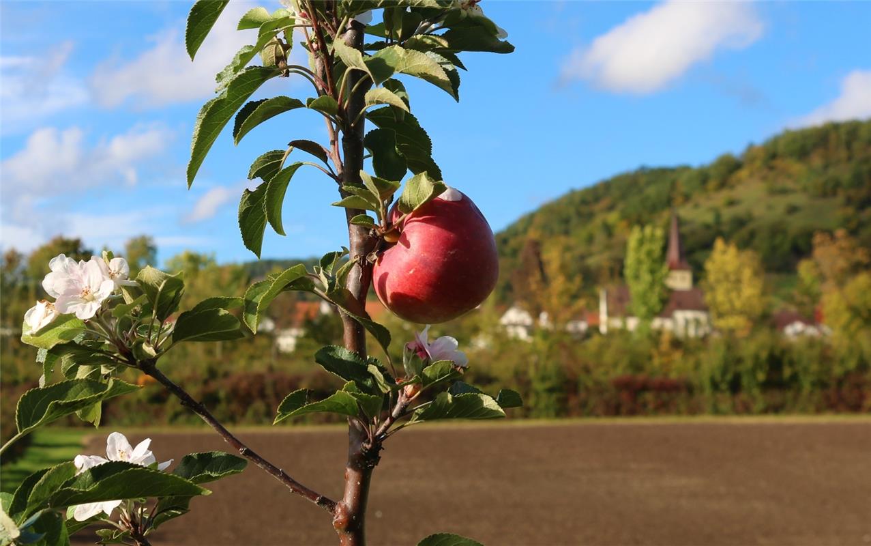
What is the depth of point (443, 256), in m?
1.045
